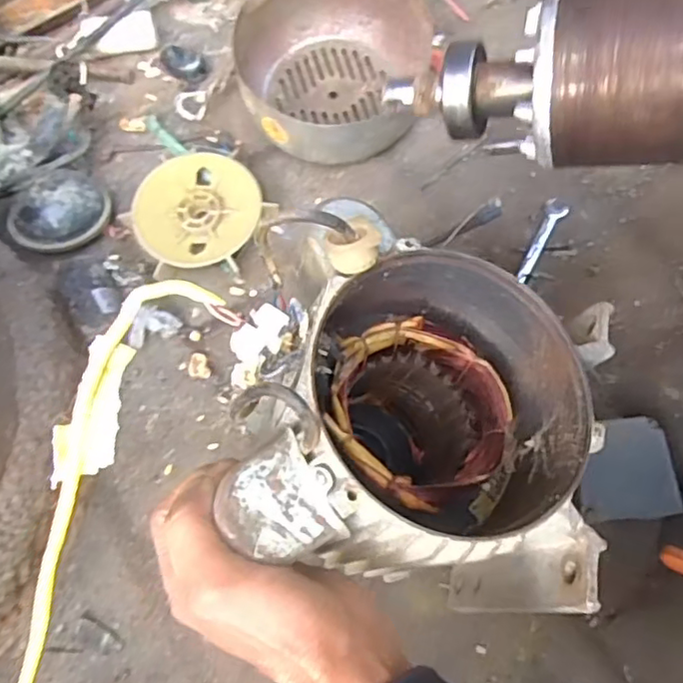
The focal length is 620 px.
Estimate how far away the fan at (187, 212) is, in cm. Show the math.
Opposite edges: (126, 215), (261, 215)
Physical size ≈ 12.1 cm
Size in the image = 261 - 126 = 135 px
Depth = focal length × physical size / size in the image = 620 × 12.1 / 135 = 55.6 cm
